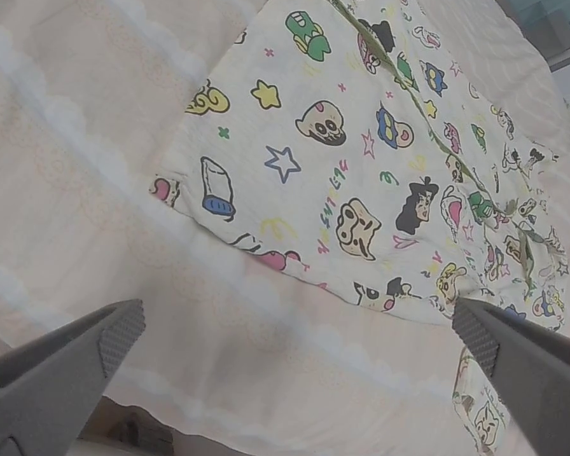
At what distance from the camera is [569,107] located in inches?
32.36

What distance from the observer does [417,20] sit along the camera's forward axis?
36.6 centimetres

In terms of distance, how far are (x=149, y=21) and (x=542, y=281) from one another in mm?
597

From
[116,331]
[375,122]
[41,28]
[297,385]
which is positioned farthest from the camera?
[375,122]

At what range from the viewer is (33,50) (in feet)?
0.410

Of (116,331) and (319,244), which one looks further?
(319,244)

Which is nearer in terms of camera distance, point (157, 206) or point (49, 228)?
point (49, 228)

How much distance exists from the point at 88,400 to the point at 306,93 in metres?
0.220

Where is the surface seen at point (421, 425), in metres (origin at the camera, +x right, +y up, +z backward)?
(0.114, -0.178, -0.266)

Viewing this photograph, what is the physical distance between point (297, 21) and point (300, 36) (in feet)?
0.049

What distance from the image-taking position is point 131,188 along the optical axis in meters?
0.154

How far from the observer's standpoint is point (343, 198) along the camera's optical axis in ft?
0.782

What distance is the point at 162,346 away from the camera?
0.528 feet

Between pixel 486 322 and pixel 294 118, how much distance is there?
179 mm

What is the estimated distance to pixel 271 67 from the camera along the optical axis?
212 mm

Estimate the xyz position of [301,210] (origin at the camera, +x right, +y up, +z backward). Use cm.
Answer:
(1.1, 1.1, -21.1)

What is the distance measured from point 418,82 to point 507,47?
0.623 metres

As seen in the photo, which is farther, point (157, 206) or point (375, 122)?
point (375, 122)

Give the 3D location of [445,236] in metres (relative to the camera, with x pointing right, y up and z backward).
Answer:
(0.156, -0.013, -0.307)

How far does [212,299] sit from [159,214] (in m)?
0.052

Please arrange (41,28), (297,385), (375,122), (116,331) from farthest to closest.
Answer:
(375,122) > (297,385) > (41,28) > (116,331)

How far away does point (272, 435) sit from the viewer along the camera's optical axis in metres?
0.197

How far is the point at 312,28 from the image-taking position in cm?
24.2
